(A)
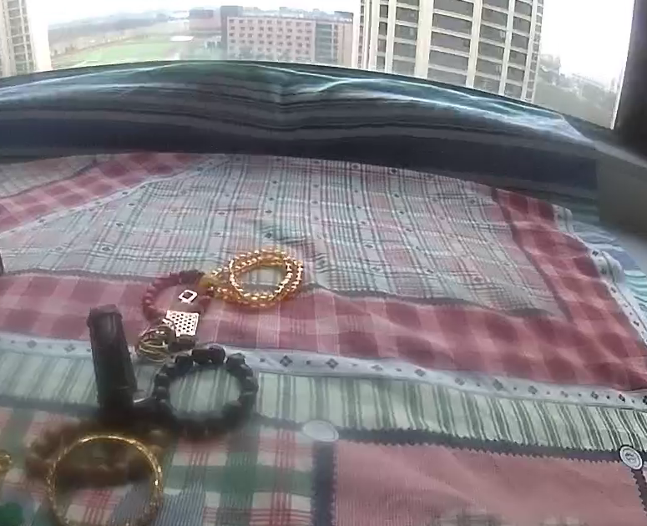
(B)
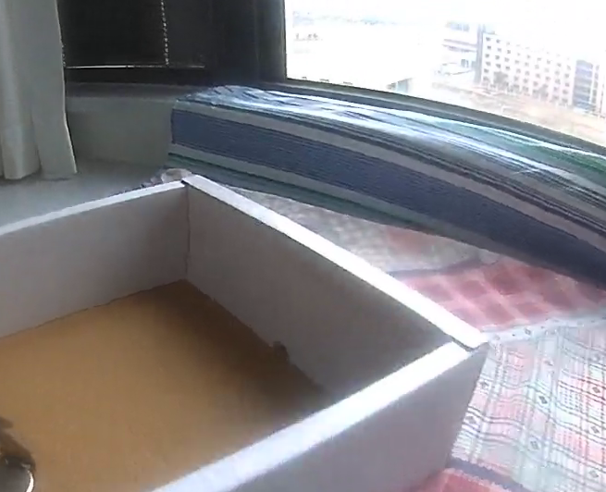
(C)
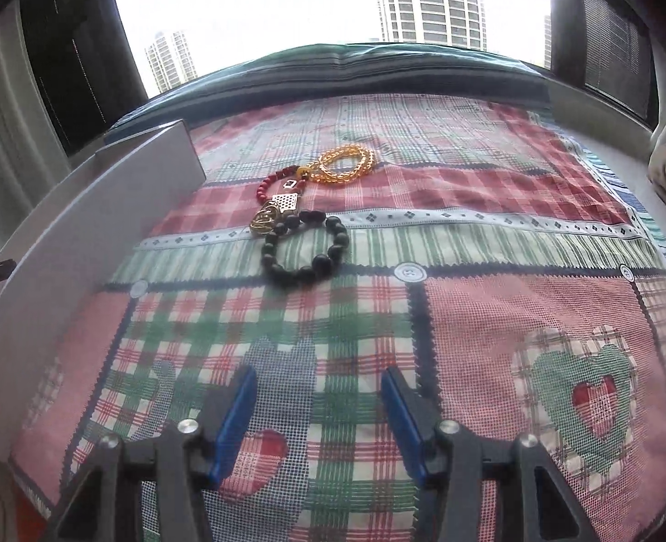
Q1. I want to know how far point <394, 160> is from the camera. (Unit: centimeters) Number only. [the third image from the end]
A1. 75.1

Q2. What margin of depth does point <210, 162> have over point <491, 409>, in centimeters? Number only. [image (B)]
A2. 37.6

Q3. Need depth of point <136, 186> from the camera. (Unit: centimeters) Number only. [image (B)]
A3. 78.6

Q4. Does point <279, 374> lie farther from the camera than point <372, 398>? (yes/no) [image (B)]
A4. Yes.

